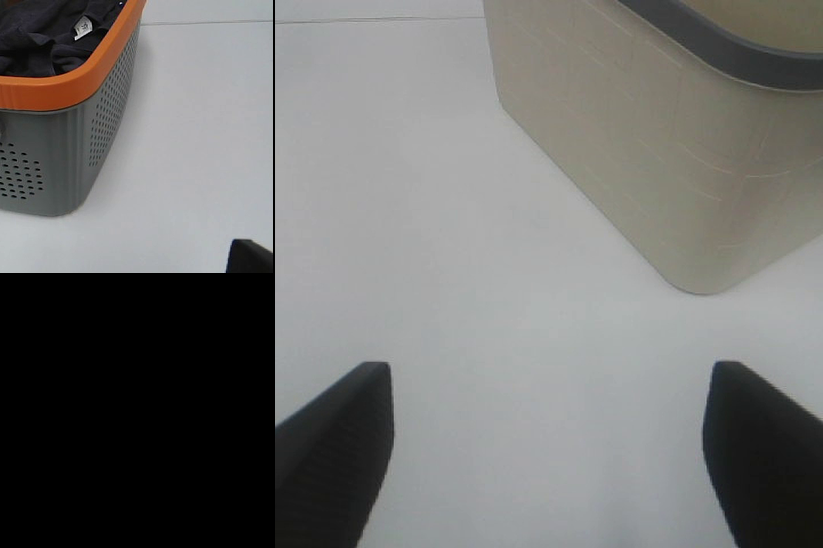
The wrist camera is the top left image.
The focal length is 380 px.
Relative to the jaws and in their own frame, the dark navy towel at (31,34) is 6 centimeters to the left, 6 centimeters up and 41 centimeters forward.
